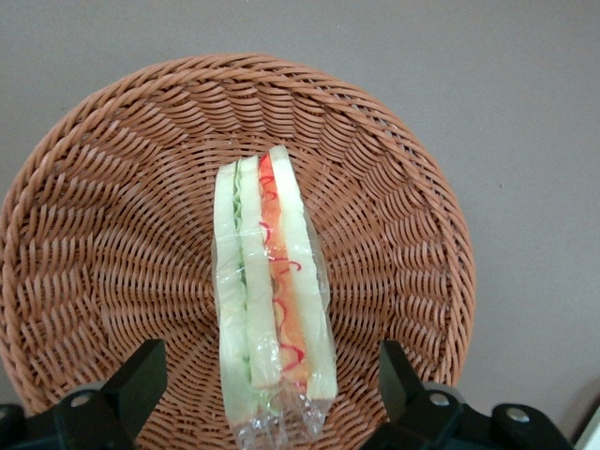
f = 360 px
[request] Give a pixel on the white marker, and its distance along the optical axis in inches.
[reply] I can't answer that: there isn't a white marker in the photo.
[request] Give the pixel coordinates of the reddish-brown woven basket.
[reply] (394, 226)
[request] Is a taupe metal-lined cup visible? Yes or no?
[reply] no
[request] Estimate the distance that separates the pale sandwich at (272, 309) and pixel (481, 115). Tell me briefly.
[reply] About 8.4 inches, straight-line.
